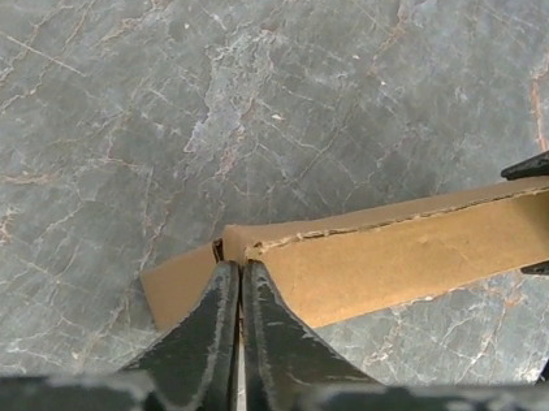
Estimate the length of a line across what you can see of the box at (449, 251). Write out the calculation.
True span ≈ 3.1 cm
Edges: (440, 195), (456, 286)
Span in pixels = sqrt((456 - 440)^2 + (286 - 195)^2) = 92 px
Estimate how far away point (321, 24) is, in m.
0.356
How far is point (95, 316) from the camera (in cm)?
27.1
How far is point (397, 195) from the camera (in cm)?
34.1
